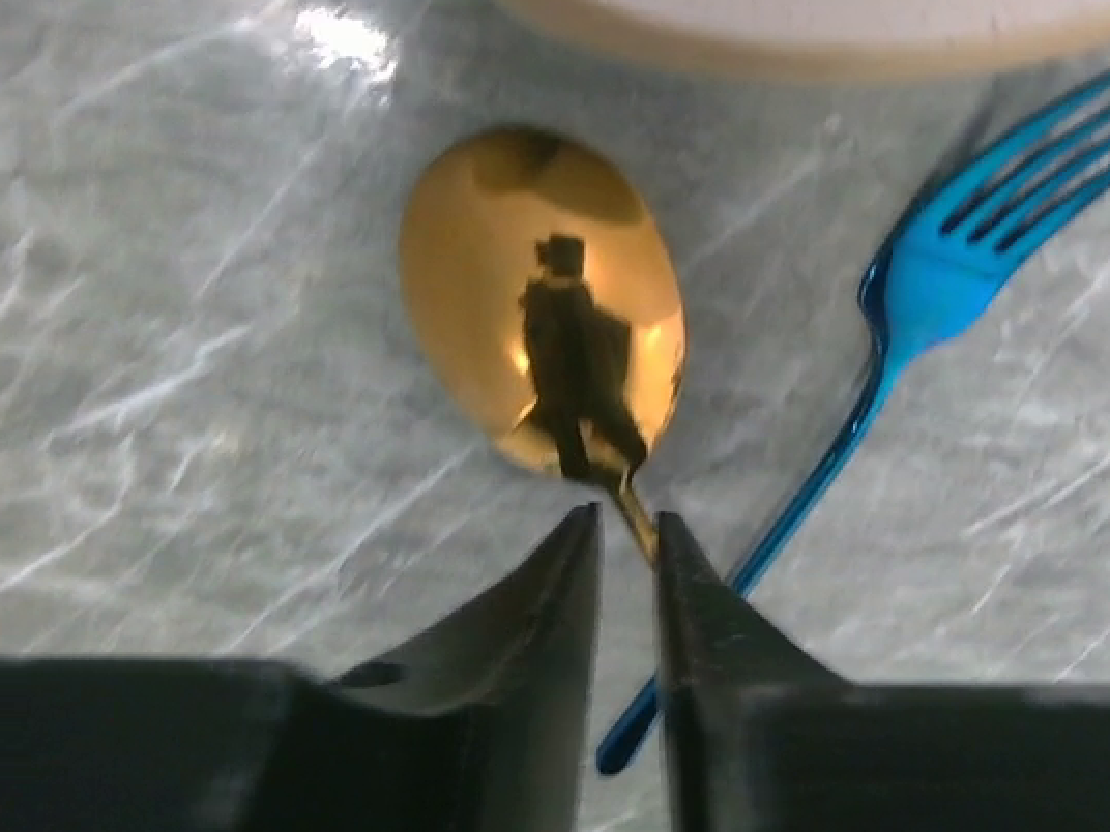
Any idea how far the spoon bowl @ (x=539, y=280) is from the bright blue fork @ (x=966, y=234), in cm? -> approx. 6.8 centimetres
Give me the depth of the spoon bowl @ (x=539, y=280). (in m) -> approx. 0.113 metres
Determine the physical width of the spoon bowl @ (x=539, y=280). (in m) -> approx. 0.038 metres
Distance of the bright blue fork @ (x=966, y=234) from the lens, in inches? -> approx. 5.1 inches
